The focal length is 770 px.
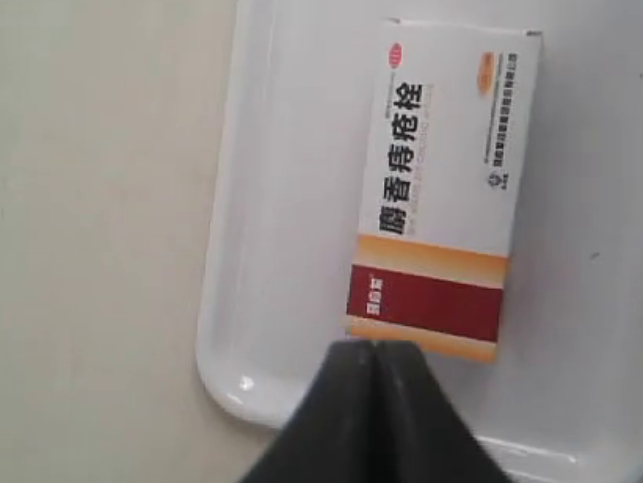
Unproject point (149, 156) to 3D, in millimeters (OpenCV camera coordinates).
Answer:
(-77, -39, 352)

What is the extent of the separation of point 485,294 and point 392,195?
50 mm

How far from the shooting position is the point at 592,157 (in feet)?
0.973

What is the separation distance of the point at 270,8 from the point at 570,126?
13.4 cm

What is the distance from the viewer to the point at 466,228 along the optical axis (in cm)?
28.0

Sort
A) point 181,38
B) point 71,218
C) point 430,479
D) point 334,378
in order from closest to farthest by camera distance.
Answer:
point 430,479 → point 334,378 → point 181,38 → point 71,218

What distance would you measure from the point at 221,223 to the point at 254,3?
0.311 feet

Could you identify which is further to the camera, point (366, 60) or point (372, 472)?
point (366, 60)

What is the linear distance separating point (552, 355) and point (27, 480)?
257 millimetres

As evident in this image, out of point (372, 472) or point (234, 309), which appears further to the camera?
point (234, 309)

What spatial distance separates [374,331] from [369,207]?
0.048 meters

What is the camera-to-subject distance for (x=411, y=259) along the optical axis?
11.34 inches

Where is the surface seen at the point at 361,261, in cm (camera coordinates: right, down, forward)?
(1.5, 0.7, 29.4)

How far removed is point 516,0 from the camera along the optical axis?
29.6cm

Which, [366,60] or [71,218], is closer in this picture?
[366,60]

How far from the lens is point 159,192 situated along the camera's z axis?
35.3cm

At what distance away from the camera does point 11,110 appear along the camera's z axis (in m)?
0.369

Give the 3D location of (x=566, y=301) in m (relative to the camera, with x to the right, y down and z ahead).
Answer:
(0.099, 0.024, 0.307)

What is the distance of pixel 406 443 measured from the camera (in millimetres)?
87

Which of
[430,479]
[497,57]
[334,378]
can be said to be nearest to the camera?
[430,479]

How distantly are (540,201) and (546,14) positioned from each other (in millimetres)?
74

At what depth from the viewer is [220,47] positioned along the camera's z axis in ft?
1.100

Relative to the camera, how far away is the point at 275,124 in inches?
13.06
